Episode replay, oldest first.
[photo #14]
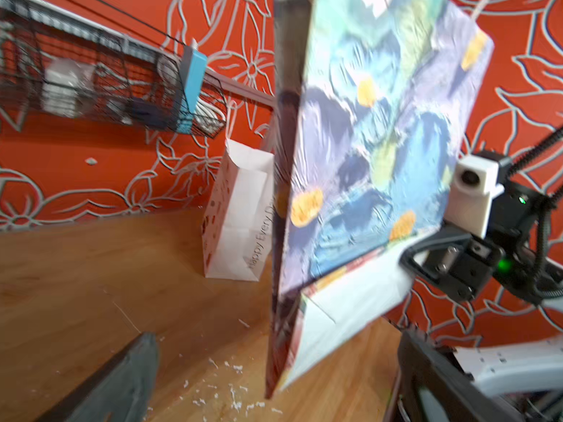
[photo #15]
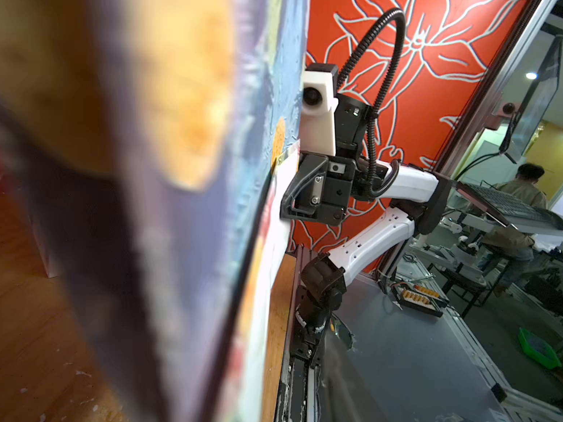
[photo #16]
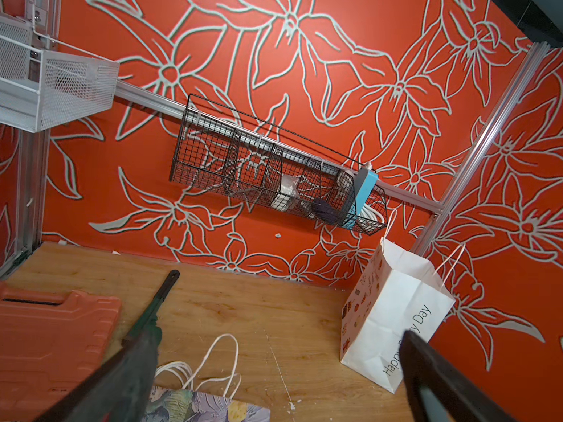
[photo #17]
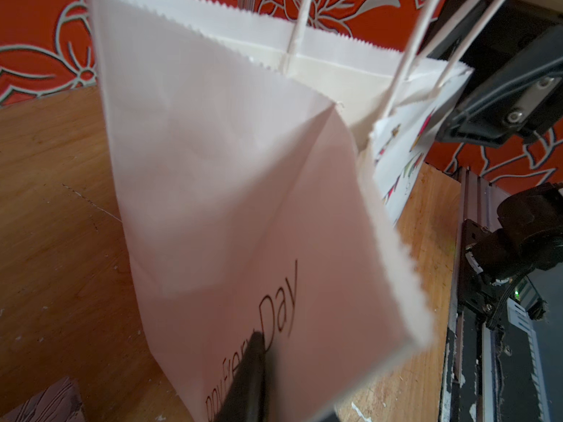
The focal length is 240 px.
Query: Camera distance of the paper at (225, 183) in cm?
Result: 8.6
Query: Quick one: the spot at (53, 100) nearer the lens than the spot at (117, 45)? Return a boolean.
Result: false
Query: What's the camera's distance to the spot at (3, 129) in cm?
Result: 34.5
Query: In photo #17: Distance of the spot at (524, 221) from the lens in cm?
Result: 35.6
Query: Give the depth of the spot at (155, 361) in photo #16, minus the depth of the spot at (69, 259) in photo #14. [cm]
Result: -36.9
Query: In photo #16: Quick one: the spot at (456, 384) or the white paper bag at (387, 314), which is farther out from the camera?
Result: white paper bag at (387, 314)
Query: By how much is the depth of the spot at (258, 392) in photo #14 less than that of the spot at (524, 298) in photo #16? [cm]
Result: 28.3
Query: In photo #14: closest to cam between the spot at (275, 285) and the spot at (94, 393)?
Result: spot at (94, 393)
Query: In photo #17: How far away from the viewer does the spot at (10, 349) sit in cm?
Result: 21.2
